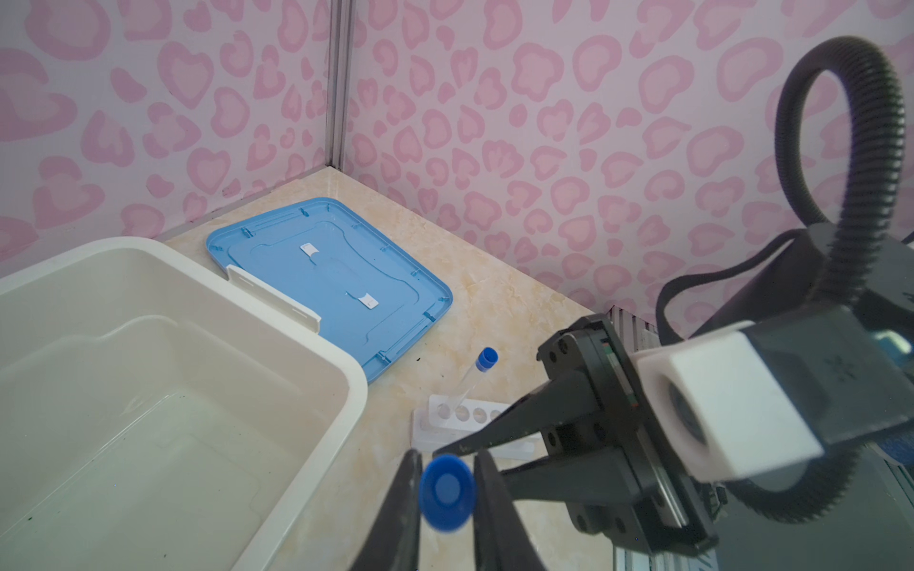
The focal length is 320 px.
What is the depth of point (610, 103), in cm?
53.6
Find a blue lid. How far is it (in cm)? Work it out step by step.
Location: (309, 246)
Endpoints: (257, 216), (417, 340)
Size in the image = sqrt((417 - 257)**2 + (340 - 216)**2) = 202 px
Actual size ~ 34.0 cm
Depth = focal length * actual size / size in the image = 320 * 34.0 / 202 = 53.9 cm
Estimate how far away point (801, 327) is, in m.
0.083
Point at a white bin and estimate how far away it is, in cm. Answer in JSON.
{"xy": [182, 409], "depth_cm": 32.9}
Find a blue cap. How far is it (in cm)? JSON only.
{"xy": [445, 484], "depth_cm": 8.3}
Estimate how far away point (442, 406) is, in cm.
35.8
